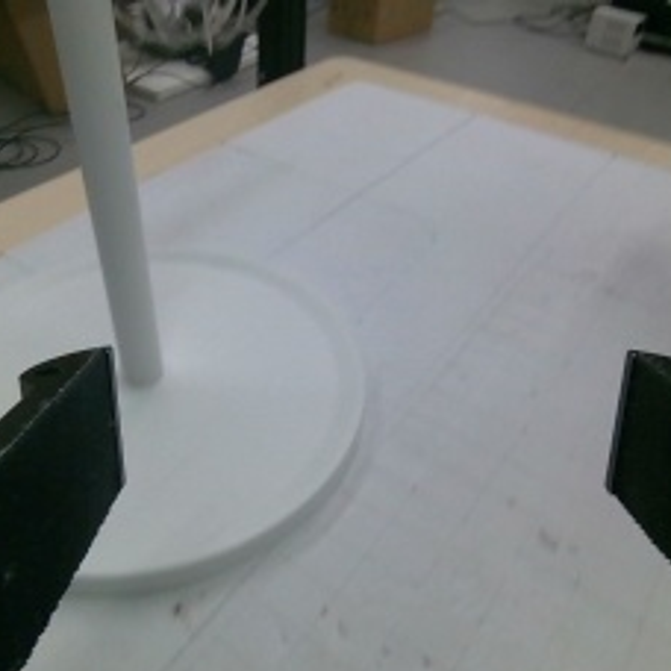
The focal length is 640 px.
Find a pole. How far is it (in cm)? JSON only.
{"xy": [104, 189], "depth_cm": 22.9}
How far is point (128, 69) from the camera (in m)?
2.280
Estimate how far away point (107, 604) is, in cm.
22.8
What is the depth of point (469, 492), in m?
0.271
